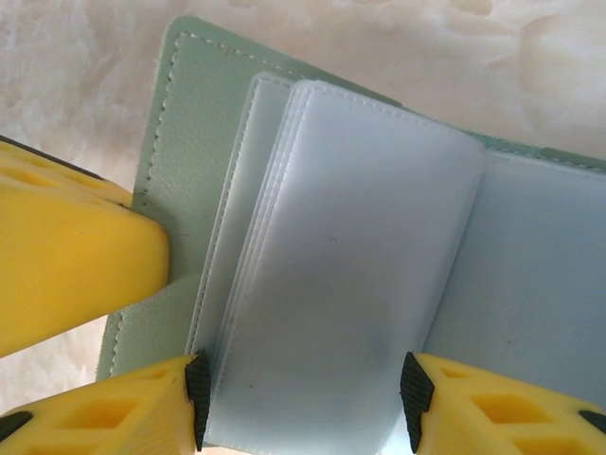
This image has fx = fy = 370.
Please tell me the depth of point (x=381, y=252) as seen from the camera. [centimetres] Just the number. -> 9
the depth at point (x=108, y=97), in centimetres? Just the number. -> 23
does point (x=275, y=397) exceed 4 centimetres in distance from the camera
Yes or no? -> yes
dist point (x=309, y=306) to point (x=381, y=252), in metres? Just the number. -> 0.02
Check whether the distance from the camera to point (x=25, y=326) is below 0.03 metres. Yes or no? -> no
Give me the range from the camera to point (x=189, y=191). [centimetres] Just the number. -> 9
